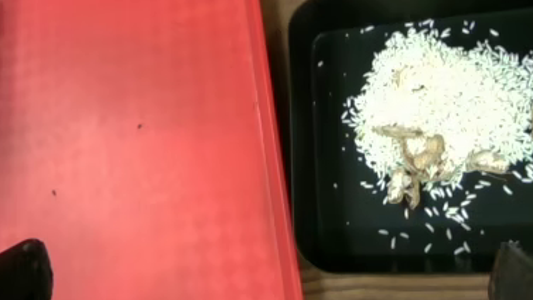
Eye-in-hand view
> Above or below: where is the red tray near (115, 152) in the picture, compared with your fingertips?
above
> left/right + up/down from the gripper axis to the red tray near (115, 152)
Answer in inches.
left 5.1 / down 5.0
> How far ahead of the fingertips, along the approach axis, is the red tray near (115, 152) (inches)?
9.8
